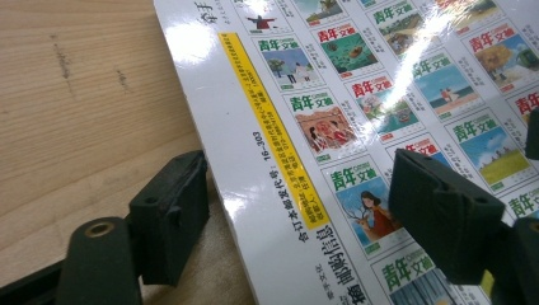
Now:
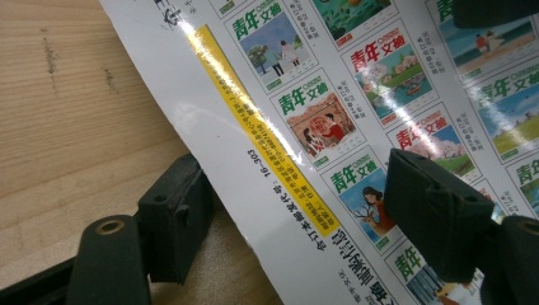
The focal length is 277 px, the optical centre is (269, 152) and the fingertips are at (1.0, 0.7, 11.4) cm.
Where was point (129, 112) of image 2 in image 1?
[145, 110]
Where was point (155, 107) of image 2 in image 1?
[170, 103]
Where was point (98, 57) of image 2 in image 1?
[109, 59]
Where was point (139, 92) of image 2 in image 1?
[152, 90]
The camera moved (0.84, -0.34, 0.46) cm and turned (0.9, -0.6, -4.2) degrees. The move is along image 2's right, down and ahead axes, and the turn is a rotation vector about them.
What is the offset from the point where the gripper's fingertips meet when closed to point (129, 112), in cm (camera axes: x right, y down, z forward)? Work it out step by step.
Match in image 1: (145, 110)
Lens distortion: small
Corrected for the turn = (145, 110) rotated by (-0.9, 0.6, 4.2) degrees = (152, 106)
Disparity in x = 152 - 129 = 23 px
Pixels from centre = 152 - 269 = -117 px
Depth = (focal length * move right - pixels from centre * move ahead) / disparity = (277 * 0.84 - (-117) * 0.46) / 23 = (232.68 - (-53.82)) / 23 = 286.5 / 23 = 12.5 cm
Right of the camera = (x - centre x) * depth / focal length = (129 - 269) * 12.5 / 277 = -6.3 cm
Down from the camera = (y - centre y) * depth / focal length = (112 - 152) * 12.5 / 277 = -1.8 cm
From the fingertips = (right, down, depth) - fingertips = (-6.3, -1.8, 12.5) - (1.0, 0.7, 11.4) = (-7.3, -2.5, 1.1) cm
Would closing now pinch that exact spot? no
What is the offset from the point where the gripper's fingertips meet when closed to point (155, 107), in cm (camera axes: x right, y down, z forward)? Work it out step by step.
Match in image 1: (170, 103)
Lens distortion: small
Corrected for the turn = (170, 103) rotated by (-0.9, 0.6, 4.2) degrees = (177, 101)
Disparity in x = 177 - 155 = 22 px
Pixels from centre = 177 - 269 = -92 px
Depth = (focal length * move right - pixels from centre * move ahead) / disparity = (277 * 0.84 - (-92) * 0.46) / 22 = (232.68 - (-42.32)) / 22 = 275 / 22 = 12.5 cm
Right of the camera = (x - centre x) * depth / focal length = (155 - 269) * 12.5 / 277 = -5.1 cm
Down from the camera = (y - centre y) * depth / focal length = (107 - 152) * 12.5 / 277 = -2.0 cm
From the fingertips = (right, down, depth) - fingertips = (-5.1, -2.0, 12.5) - (1.0, 0.7, 11.4) = (-6.1, -2.7, 1.1) cm
Would closing now pinch that exact spot? no
